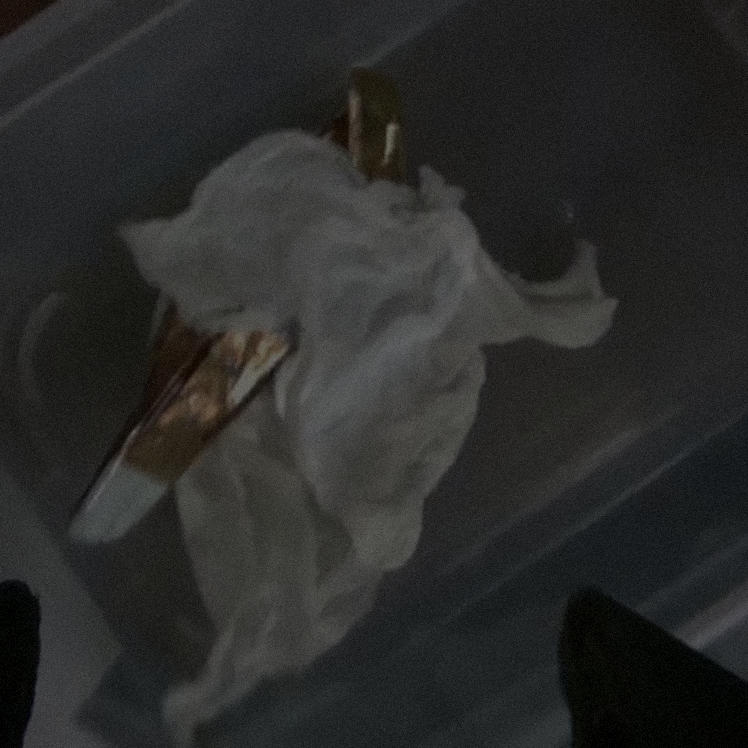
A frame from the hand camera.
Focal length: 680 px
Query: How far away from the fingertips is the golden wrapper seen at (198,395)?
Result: 11.4cm.
